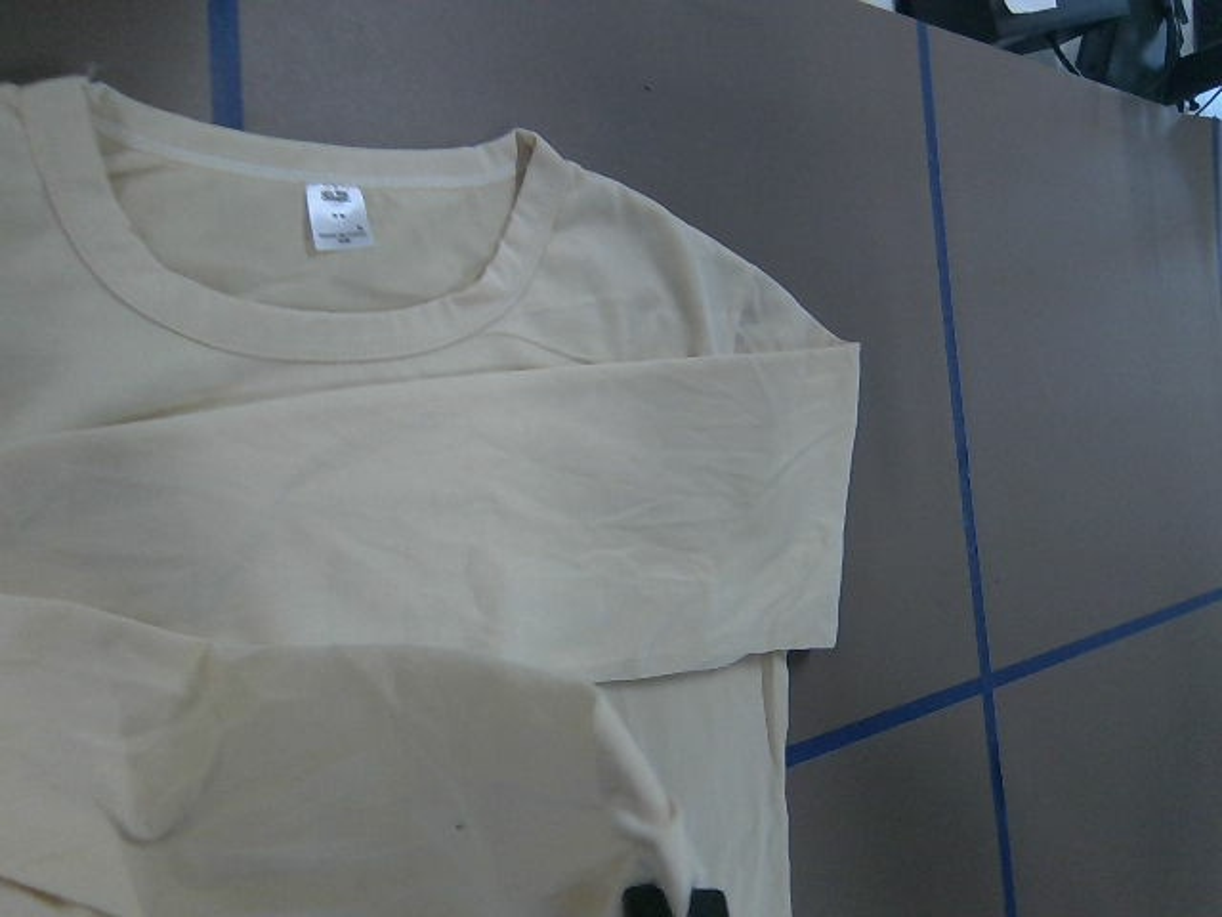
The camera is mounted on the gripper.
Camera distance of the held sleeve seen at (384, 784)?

9.0 in

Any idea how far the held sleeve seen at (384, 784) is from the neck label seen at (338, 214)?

7.9 in

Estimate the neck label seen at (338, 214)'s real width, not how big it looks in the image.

0.8 in

